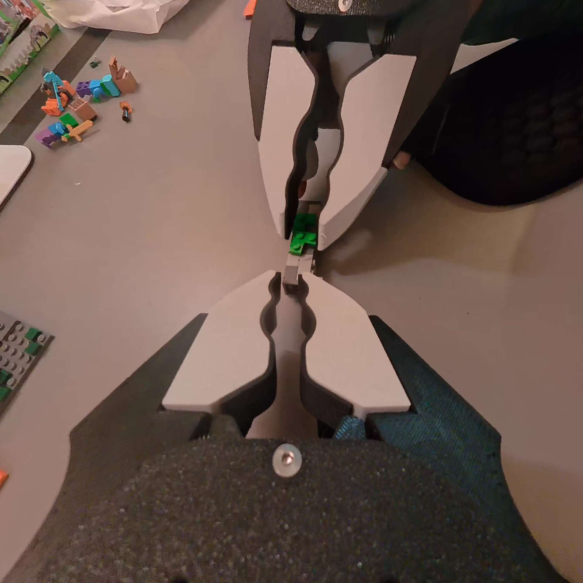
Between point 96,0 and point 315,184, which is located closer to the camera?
point 315,184

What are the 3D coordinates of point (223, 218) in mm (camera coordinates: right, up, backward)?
(-57, 61, -204)

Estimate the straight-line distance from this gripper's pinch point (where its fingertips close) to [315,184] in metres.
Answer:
0.103

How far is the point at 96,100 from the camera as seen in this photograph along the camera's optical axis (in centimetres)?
28.5

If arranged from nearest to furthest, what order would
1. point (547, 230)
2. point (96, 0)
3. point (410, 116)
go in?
1. point (410, 116)
2. point (547, 230)
3. point (96, 0)

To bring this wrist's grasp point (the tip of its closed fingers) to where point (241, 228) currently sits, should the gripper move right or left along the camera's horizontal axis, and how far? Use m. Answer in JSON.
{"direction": "left", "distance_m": 0.040}

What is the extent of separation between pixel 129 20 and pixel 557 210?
506 mm

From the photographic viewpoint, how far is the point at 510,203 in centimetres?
17.2

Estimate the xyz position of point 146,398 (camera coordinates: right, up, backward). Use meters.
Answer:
(-0.038, -0.028, -0.064)

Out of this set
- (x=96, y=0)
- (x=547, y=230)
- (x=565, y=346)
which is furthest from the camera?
(x=96, y=0)

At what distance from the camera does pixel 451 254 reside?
167 millimetres

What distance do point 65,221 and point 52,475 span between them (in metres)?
0.204

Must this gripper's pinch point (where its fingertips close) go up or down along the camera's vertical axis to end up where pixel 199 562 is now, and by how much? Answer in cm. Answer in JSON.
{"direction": "down", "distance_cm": 5.0}

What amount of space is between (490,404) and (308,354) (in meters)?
0.125

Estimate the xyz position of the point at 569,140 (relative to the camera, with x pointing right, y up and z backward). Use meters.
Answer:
(0.187, 0.102, -0.164)

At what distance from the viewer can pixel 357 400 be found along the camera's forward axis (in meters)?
0.064

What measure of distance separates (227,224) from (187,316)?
3.18 inches

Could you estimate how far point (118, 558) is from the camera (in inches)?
1.46

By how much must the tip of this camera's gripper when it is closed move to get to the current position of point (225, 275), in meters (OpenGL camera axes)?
(-0.049, 0.003, -0.041)

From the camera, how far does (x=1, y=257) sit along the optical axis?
221 mm

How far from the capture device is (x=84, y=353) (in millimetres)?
177

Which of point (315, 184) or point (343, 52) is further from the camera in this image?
point (315, 184)

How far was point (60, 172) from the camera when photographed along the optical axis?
252mm

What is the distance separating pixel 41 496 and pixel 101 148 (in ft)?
0.978

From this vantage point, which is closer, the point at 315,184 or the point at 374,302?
the point at 374,302

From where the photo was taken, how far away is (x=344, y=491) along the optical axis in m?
0.045

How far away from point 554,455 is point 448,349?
0.066 meters
